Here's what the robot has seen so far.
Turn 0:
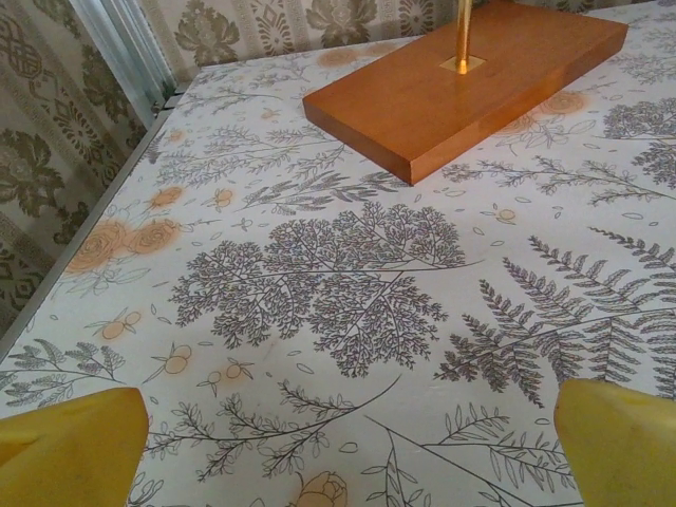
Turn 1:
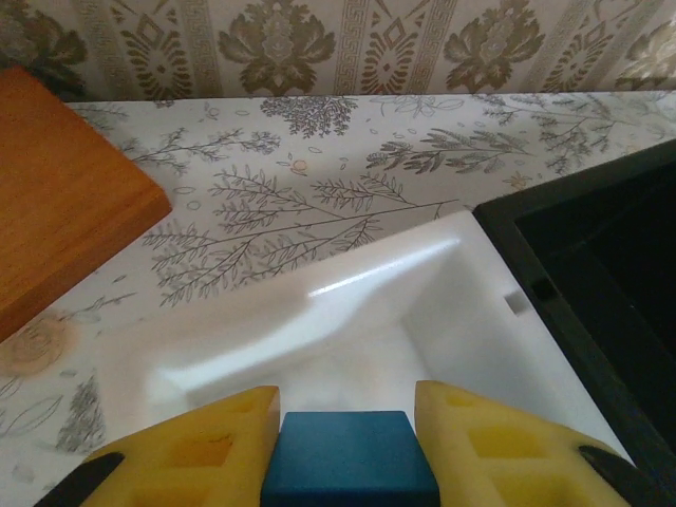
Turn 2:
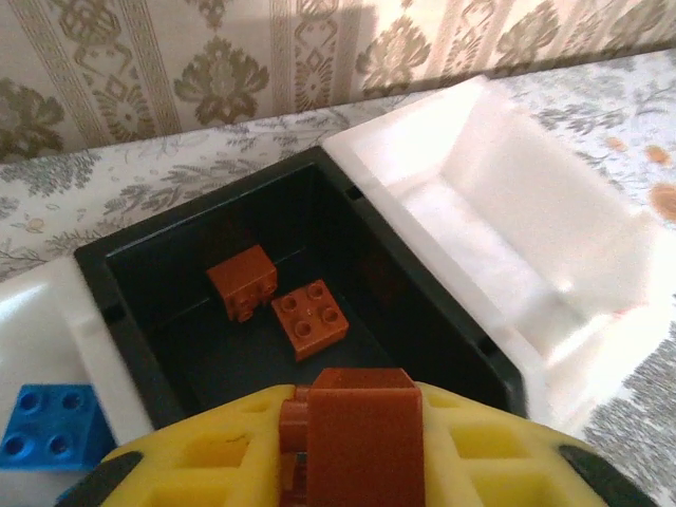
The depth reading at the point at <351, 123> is 33cm.
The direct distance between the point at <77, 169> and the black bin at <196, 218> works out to 16cm.
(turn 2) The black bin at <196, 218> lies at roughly 18cm from the camera.
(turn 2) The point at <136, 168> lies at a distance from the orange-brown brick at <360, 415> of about 28cm.
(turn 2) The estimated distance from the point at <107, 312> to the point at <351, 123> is 24cm.
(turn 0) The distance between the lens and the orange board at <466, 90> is 27cm.
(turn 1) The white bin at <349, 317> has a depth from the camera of 16cm.
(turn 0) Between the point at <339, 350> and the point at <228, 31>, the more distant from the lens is the point at <228, 31>.
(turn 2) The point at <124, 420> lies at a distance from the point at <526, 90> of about 40cm.
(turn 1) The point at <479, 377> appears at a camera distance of 15cm.
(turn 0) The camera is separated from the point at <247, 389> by 18cm.
